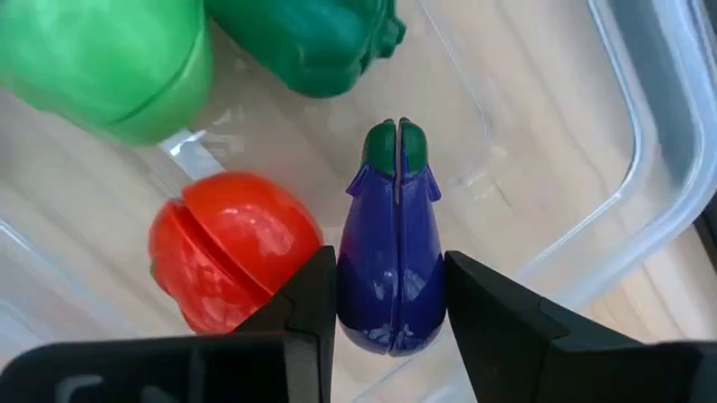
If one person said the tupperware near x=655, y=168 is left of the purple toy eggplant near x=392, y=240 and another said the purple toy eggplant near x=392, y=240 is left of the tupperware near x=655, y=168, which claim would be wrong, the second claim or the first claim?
the first claim
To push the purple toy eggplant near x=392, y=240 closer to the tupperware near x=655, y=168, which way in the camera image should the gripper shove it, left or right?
right
